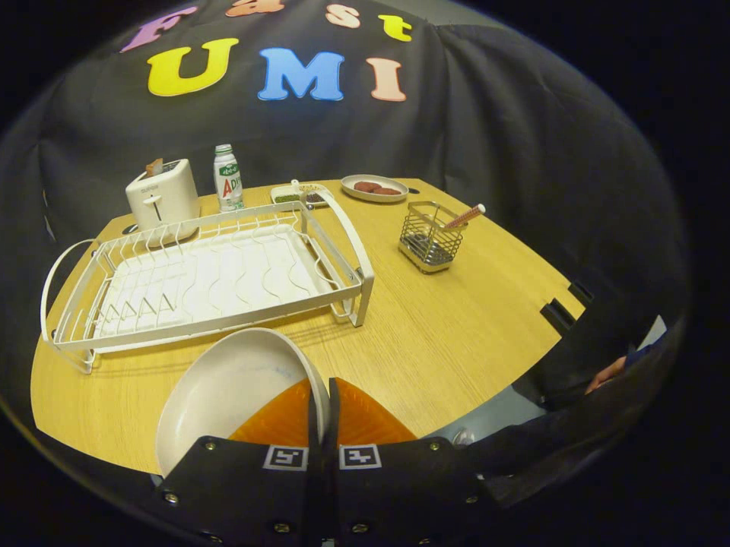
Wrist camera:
Measure how far the dish rack at (199, 280) and the point at (220, 353) are from each other. Report lengths in centimeters. Roughly is fine. Reply in plain English.

Straight line: 21 centimeters.

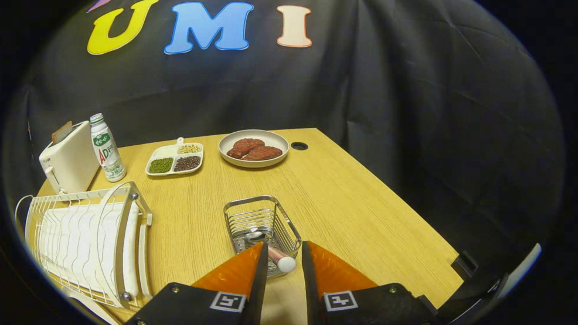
Measure how far the point at (265, 32) and the point at (280, 305) are from each other. Report lengths in centimeters. Roughly is fine. Reply in plain English.

Straight line: 96 centimeters.

